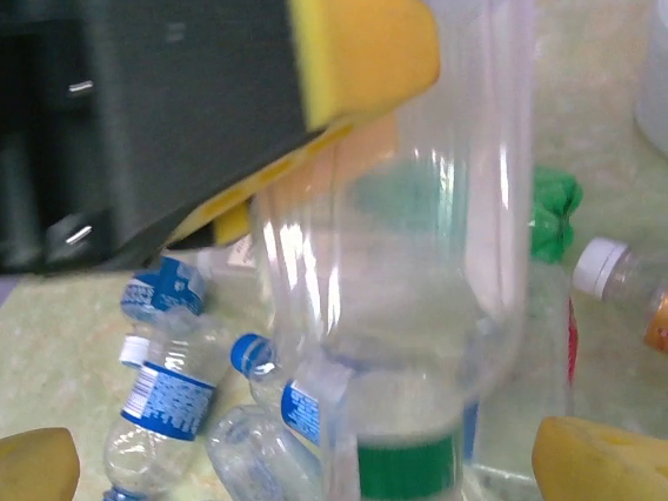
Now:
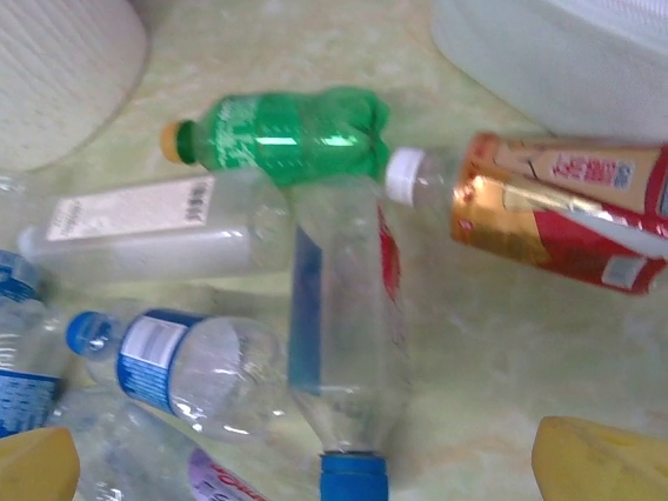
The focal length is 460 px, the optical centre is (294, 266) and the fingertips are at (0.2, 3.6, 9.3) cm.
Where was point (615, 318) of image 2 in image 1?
out of view
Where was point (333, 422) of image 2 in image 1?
out of view
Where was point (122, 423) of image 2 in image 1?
[270, 445]
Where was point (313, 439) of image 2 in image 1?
out of view
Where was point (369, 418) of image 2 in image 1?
out of view
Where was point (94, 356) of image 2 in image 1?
[259, 379]
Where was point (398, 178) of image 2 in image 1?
[591, 269]
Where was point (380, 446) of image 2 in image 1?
out of view
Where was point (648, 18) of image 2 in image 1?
out of view
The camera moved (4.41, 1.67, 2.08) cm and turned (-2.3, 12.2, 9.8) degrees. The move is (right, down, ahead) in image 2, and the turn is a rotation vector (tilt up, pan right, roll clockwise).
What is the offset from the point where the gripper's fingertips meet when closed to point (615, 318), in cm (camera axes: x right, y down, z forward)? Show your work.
Same point in image 1: out of view, so can't triangulate
Depth by eye ≈ 21.6 cm
Right of the camera ≈ 15.3 cm
Down from the camera ≈ 2.5 cm
From the fingertips = (right, down, depth) - fingertips = (15.3, 2.5, 21.6) - (0.2, 3.6, 9.3) = (15.1, -1.1, 12.3) cm
Would closing now pinch that exact spot? no
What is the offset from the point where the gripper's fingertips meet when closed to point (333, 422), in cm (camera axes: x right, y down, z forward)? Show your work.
Same point in image 1: out of view, so can't triangulate
Depth by eye ≈ 20.1 cm
Right of the camera = (x - centre x) * depth / focal length = (333 - 294) * 20.1 / 460 = 1.7 cm
Down from the camera = (y - centre y) * depth / focal length = (422 - 266) * 20.1 / 460 = 6.8 cm
From the fingertips = (right, down, depth) - fingertips = (1.7, 6.8, 20.1) - (0.2, 3.6, 9.3) = (1.5, 3.2, 10.8) cm
Would closing now pinch that exact spot? no
